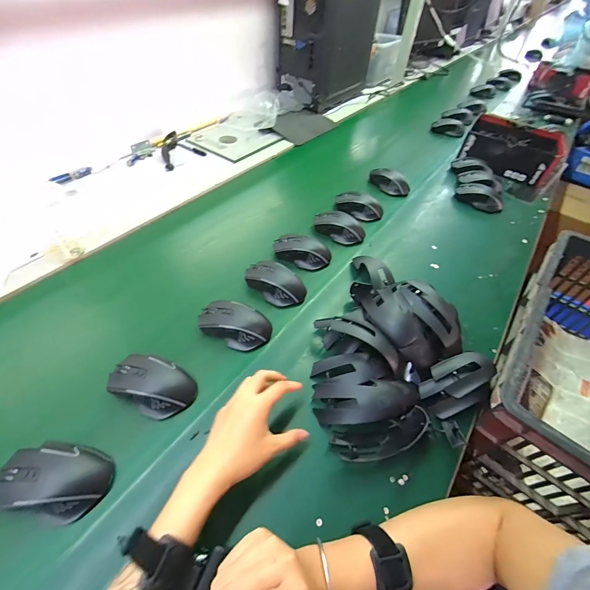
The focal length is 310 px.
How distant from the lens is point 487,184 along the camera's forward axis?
0.81 metres

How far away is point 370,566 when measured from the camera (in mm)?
286

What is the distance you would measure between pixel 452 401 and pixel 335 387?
159 millimetres

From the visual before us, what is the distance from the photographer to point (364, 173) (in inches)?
35.44

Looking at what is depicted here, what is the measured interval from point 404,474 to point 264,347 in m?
0.25

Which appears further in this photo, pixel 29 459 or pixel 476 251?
pixel 476 251

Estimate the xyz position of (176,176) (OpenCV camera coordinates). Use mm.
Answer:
(-314, -314, 821)

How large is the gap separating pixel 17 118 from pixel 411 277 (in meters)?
0.91

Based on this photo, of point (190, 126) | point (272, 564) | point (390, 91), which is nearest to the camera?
point (272, 564)

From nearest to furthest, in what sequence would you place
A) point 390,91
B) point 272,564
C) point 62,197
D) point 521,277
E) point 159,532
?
point 272,564, point 159,532, point 521,277, point 62,197, point 390,91

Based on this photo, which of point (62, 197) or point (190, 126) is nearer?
point (62, 197)

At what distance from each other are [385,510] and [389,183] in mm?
713

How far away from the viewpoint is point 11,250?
649 millimetres

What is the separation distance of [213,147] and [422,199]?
61.3 centimetres

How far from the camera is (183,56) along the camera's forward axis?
88.4cm

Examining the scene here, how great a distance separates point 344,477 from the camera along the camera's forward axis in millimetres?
378

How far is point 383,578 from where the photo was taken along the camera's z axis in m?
0.28

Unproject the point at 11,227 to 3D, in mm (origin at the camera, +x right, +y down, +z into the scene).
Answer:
(-615, -147, 674)

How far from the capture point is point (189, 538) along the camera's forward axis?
0.28m

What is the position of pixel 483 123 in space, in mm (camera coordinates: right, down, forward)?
(601, -549, 985)

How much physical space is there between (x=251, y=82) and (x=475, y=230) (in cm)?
87.3

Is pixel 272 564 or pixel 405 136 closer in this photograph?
pixel 272 564

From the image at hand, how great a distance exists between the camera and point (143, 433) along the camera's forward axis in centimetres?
42.1
